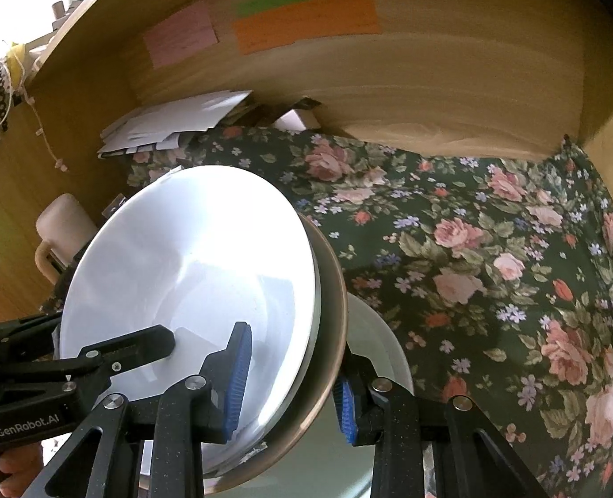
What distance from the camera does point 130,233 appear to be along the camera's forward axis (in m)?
0.140

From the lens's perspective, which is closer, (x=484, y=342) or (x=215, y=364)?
(x=215, y=364)

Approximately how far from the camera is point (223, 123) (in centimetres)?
31.6

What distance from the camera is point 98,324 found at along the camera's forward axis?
121 millimetres

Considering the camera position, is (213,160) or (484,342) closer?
(484,342)

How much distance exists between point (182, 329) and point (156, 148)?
26.7cm

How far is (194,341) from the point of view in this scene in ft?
0.439

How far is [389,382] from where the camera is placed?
0.253ft

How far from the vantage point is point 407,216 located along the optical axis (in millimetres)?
296

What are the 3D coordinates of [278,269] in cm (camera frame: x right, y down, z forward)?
(-1.3, 1.0, 12.6)

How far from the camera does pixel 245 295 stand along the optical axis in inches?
5.41

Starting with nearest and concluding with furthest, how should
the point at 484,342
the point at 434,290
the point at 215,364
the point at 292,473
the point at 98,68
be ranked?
1. the point at 215,364
2. the point at 292,473
3. the point at 484,342
4. the point at 434,290
5. the point at 98,68

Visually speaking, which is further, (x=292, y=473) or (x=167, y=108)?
(x=167, y=108)

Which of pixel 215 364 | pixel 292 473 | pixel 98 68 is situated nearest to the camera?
pixel 215 364

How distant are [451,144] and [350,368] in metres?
0.386

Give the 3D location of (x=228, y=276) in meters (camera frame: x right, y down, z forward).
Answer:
(-0.043, 0.015, 0.145)

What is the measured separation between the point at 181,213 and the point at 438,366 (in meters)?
0.197

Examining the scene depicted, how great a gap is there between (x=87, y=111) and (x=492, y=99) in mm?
638

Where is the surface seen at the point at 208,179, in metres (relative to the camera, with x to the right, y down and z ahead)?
(-0.050, -0.037, 0.132)

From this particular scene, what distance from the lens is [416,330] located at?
0.192m

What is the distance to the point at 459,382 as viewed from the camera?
15.0 cm

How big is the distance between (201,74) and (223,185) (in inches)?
14.84

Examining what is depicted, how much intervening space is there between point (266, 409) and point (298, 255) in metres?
0.053
